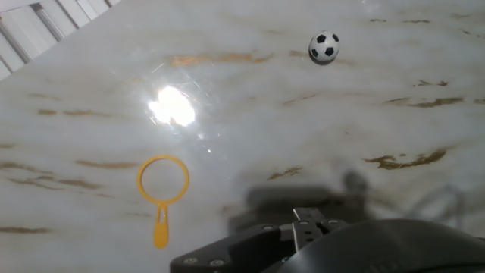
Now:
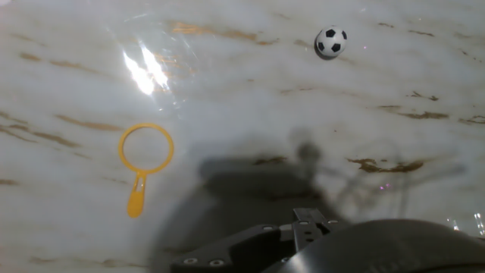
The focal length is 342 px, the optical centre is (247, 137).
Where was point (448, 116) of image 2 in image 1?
[462, 99]
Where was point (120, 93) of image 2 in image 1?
[131, 131]
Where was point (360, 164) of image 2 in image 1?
[379, 163]
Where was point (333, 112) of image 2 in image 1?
[341, 115]
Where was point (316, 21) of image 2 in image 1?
[307, 31]
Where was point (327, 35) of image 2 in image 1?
[318, 41]
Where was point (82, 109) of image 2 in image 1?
[99, 152]
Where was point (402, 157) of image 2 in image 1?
[421, 149]
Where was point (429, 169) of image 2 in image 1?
[452, 157]
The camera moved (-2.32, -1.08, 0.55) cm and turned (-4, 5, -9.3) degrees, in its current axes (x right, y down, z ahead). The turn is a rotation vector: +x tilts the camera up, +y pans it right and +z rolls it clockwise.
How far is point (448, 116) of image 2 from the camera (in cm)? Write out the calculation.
In image 1: (462, 99)
Lens distortion: small
With the camera's turn undone = (462, 99) rotated by (4, -5, 9.3) degrees = (429, 109)
Disparity in x = 429 − 448 = -19 px
Pixels from centre = 429 − 247 = 182 px
Depth = (focal length × move right − pixels from centre × move ahead) ÷ disparity = (342 × (-2.32) − 182 × 0.55) ÷ (-19) = (-793.44 − 100.1) ÷ (-19) = -893.54 ÷ (-19) = 47.0 cm
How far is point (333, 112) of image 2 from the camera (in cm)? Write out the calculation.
In image 1: (341, 115)
Lens distortion: small
With the camera's turn undone = (341, 115) rotated by (4, -5, 9.3) degrees = (314, 105)
Disparity in x = 314 − 333 = -19 px
Pixels from centre = 314 − 247 = 67 px
Depth = (focal length × move right − pixels from centre × move ahead) ÷ disparity = (342 × (-2.32) − 67 × 0.55) ÷ (-19) = (-793.44 − 36.85) ÷ (-19) = -830.29 ÷ (-19) = 43.7 cm
